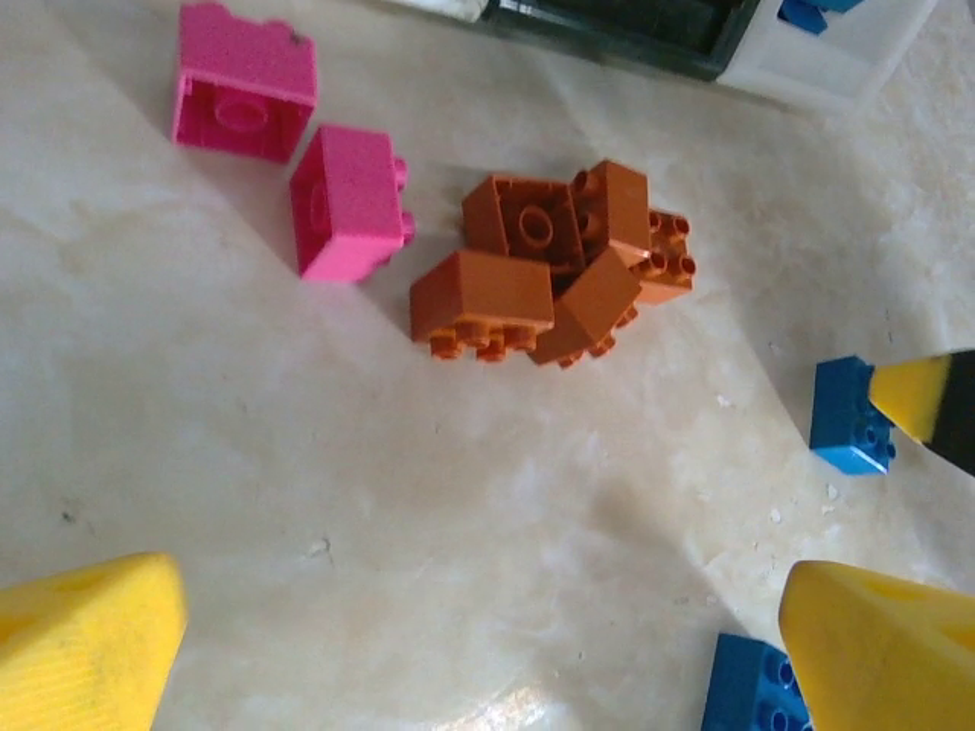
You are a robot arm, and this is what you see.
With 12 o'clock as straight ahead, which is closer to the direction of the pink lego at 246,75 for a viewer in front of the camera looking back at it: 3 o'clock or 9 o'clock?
3 o'clock
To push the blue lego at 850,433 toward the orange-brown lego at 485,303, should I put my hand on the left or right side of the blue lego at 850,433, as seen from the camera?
Right
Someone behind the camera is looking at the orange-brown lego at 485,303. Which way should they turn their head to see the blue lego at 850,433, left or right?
Right
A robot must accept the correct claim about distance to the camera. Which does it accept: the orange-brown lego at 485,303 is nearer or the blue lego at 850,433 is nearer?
The orange-brown lego is nearer
